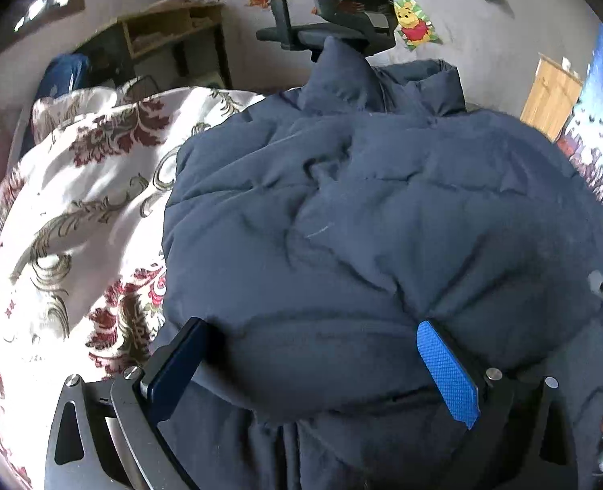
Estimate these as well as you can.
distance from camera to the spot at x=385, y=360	96 mm
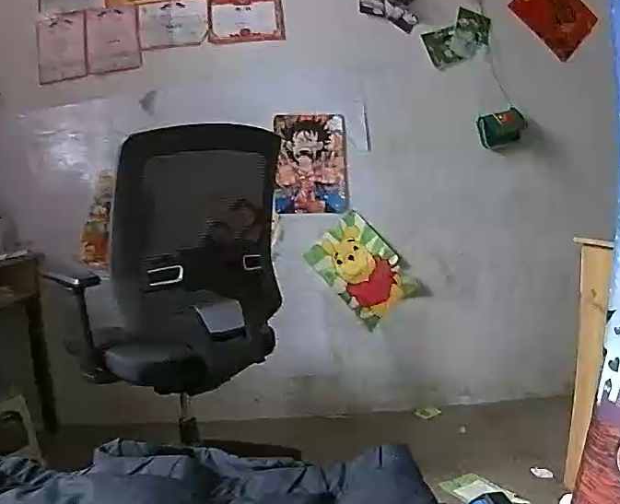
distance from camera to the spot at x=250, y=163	1332 mm
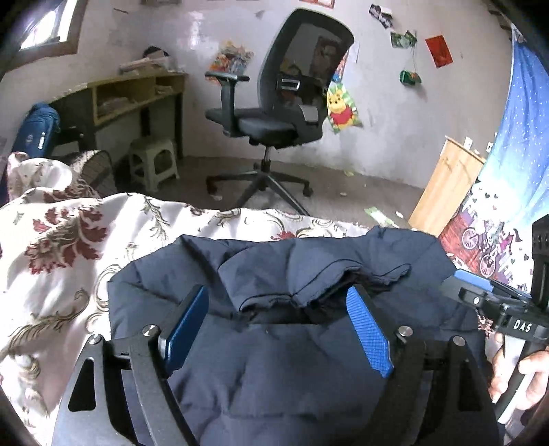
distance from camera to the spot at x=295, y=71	630 mm
